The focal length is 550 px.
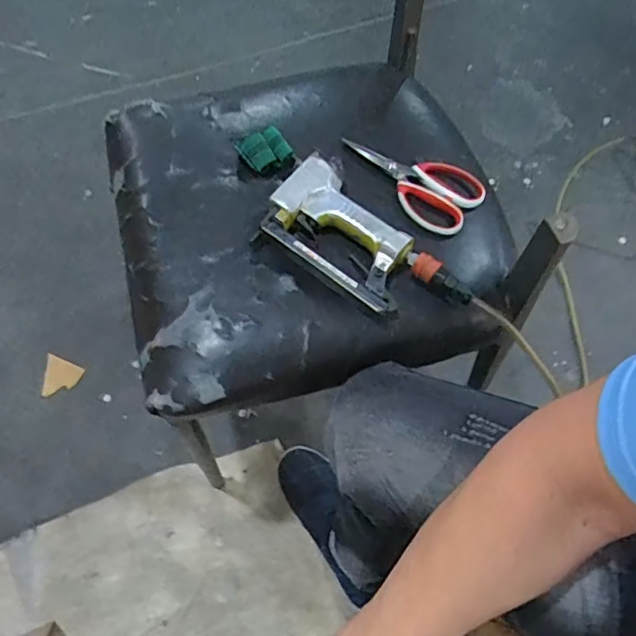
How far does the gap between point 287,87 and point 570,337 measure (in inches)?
28.71

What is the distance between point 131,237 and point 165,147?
5.18 inches

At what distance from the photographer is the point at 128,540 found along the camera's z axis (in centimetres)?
92.7

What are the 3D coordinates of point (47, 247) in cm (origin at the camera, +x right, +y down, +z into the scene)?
(-57.5, -15.1, 116.9)

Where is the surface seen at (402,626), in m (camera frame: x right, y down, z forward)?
(0.059, 0.216, 0.388)

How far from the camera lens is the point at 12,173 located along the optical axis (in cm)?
128.3

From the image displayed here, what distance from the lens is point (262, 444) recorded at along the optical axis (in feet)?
3.25

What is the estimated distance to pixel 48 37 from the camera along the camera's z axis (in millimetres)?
1434

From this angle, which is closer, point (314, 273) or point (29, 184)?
point (314, 273)

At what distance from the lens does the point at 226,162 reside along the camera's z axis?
0.69 meters

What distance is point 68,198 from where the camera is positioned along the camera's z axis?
122.8 centimetres

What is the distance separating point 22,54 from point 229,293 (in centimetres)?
125.2

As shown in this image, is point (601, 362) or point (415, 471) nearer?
point (415, 471)

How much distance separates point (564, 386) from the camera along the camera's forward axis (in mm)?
1068

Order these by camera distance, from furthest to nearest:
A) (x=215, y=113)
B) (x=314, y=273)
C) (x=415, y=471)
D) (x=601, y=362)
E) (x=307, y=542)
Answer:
(x=601, y=362) → (x=307, y=542) → (x=215, y=113) → (x=314, y=273) → (x=415, y=471)

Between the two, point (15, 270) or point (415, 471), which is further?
point (15, 270)

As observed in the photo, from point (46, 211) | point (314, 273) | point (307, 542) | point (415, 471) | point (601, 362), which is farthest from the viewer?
point (46, 211)

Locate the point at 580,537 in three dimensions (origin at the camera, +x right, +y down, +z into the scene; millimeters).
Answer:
(172, 143, 360)

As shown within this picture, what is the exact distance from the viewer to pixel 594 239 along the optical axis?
3.778 ft

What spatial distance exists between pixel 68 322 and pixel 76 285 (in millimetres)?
79

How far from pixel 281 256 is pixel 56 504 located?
660mm

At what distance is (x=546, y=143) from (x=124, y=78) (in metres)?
1.07

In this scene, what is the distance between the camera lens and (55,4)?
153.2 centimetres
